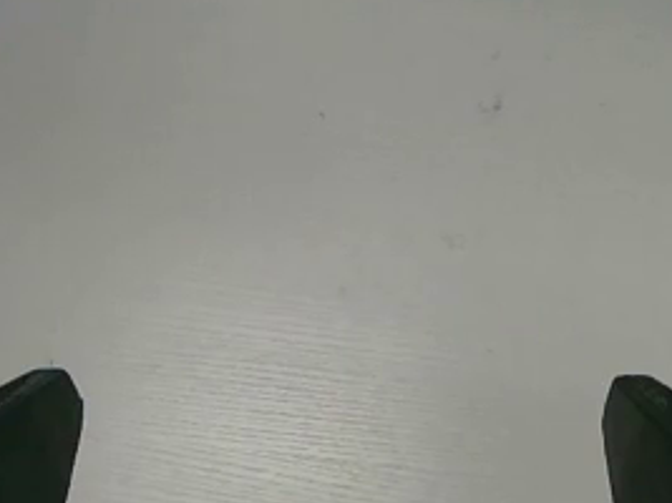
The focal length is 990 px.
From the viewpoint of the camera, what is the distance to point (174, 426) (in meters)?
0.447

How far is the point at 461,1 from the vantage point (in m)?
0.575

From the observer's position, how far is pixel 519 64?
21.79 inches

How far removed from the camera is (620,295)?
483 millimetres

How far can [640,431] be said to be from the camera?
12.7cm

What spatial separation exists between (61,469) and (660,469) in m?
0.085

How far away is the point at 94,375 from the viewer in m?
0.458

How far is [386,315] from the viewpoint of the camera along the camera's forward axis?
1.561 ft

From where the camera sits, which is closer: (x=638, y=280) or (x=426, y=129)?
(x=638, y=280)

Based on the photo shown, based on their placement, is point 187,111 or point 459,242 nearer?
point 459,242

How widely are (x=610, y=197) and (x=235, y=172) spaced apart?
19.6 cm

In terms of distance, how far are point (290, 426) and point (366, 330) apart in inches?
2.34

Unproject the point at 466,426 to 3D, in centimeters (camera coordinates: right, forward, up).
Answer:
(6.0, 44.9, -8.0)

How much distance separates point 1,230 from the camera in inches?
19.53

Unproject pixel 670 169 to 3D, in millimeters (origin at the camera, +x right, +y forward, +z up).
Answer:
(179, 520, 44)

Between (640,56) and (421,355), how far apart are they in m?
0.229

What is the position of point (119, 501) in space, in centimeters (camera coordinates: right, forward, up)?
(-9.4, 43.0, -11.0)

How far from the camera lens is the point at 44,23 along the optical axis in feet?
1.842

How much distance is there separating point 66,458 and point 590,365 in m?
0.355

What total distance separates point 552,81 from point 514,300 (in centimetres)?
14.0
